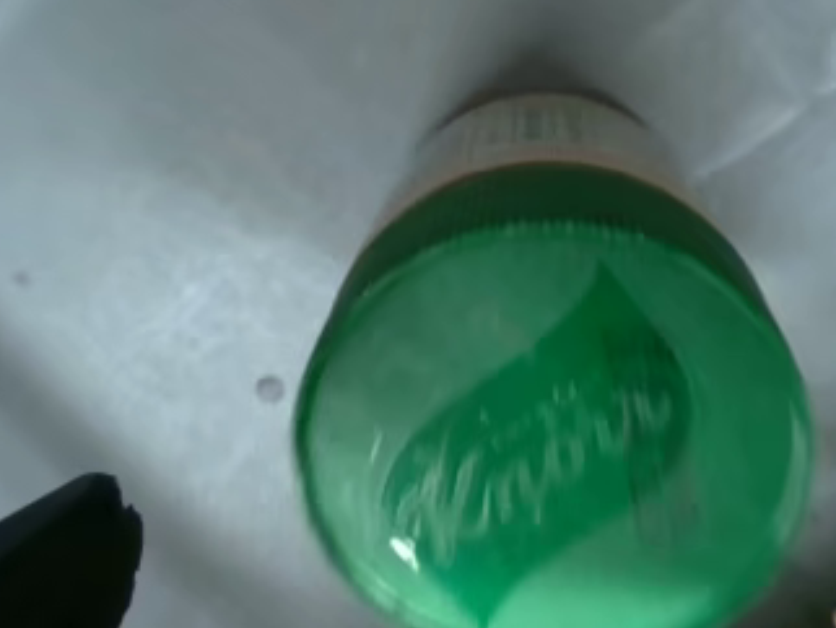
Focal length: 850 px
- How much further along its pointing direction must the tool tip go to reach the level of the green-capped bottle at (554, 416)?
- around 0.8 cm
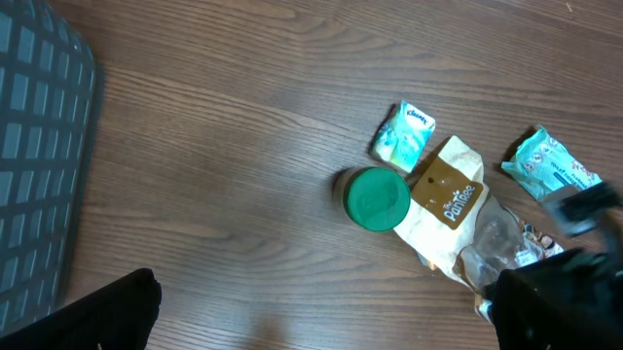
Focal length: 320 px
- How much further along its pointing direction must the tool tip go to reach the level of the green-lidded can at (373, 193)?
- around 20.5 cm
